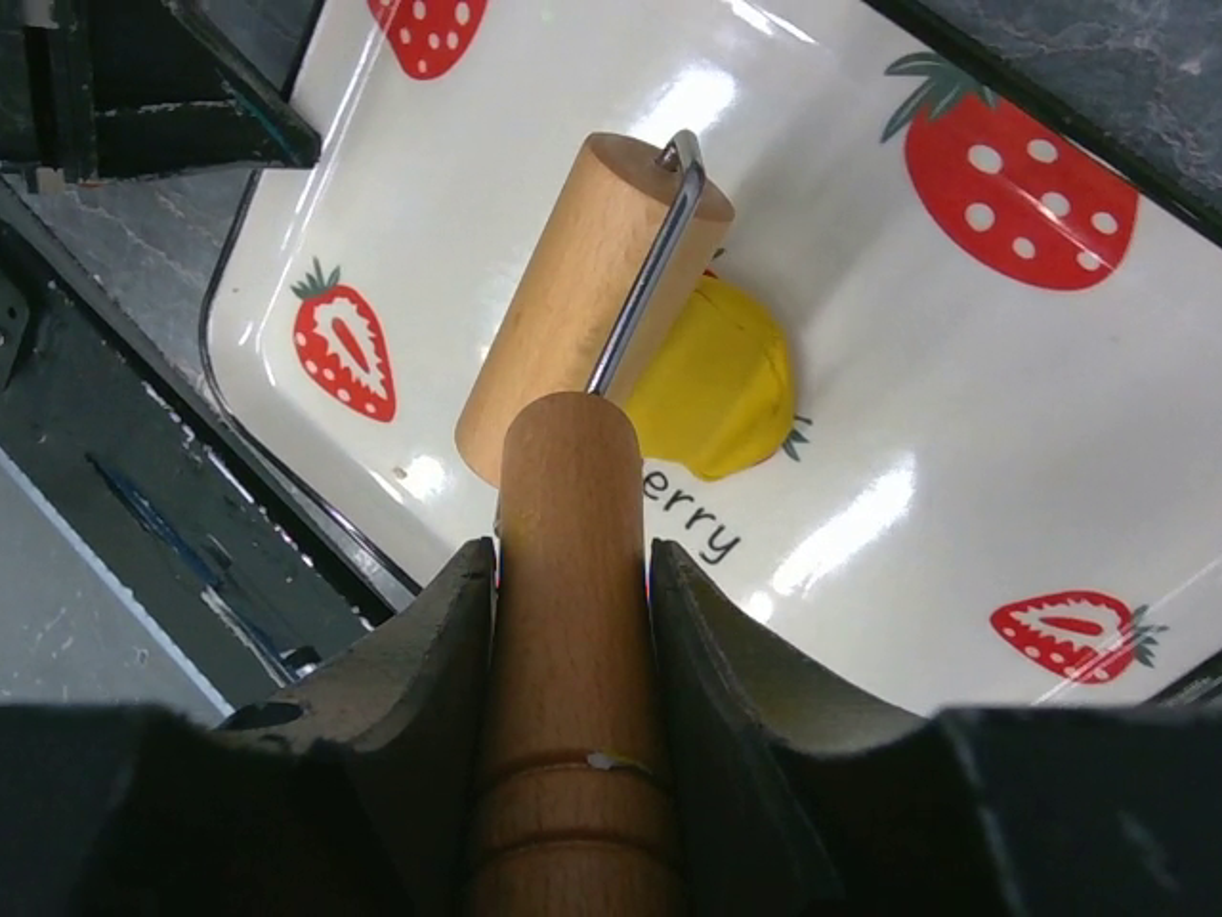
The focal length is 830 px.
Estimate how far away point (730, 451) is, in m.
0.277
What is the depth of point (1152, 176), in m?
0.204
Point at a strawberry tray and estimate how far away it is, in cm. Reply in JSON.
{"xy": [1074, 486], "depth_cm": 24.1}
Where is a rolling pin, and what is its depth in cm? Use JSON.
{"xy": [573, 851], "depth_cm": 9.5}
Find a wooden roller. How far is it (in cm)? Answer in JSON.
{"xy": [619, 190], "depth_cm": 18.1}
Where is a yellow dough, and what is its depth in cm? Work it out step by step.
Location: (709, 405)
Edges: (679, 463), (770, 315)
Apparent span = sqrt((770 - 679)^2 + (463 - 315)^2) = 174 px
Actual span ≈ 5.9 cm
Distance = focal length * actual span / apparent span = 830 * 5.9 / 174 = 28.1 cm
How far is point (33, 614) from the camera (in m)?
0.490
